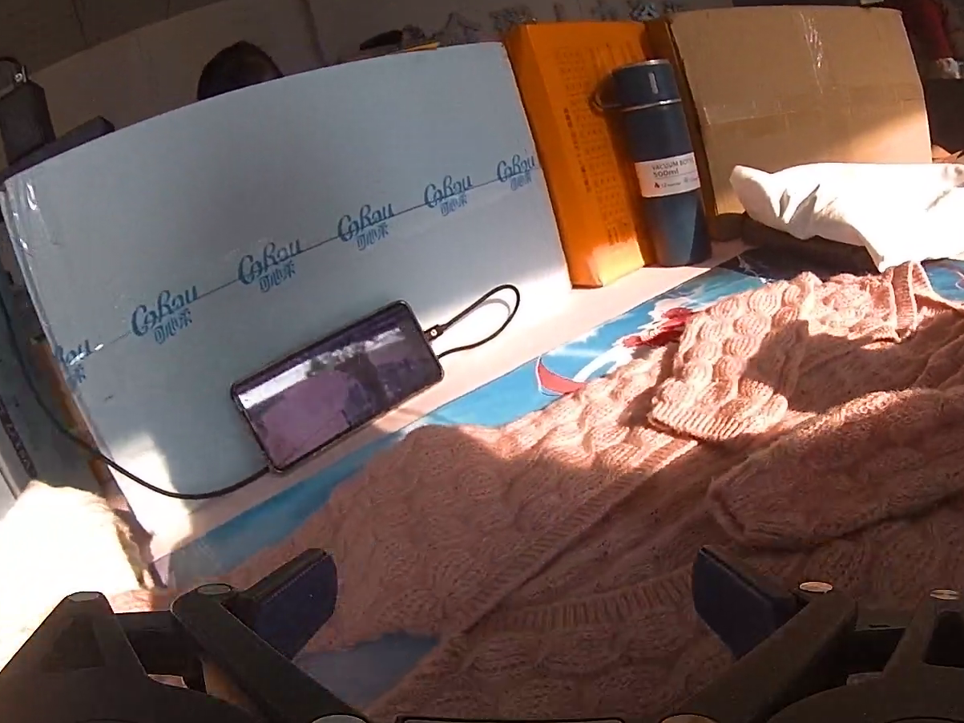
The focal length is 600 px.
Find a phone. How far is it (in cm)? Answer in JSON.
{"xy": [346, 380], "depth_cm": 43.2}
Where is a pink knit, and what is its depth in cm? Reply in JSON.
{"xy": [863, 434], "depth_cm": 19.1}
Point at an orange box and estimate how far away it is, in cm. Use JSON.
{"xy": [564, 65], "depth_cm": 52.9}
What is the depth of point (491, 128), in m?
0.513
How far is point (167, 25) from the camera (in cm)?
288.6
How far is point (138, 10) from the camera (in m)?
2.520
